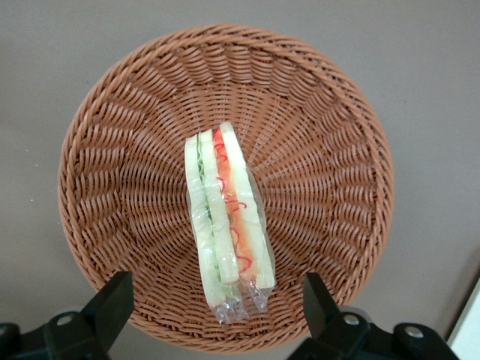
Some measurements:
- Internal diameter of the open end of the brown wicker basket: 27.3 centimetres
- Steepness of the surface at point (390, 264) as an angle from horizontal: 0 deg
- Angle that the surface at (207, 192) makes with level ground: 44 deg
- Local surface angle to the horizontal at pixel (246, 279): 20 deg
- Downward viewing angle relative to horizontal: 82 deg
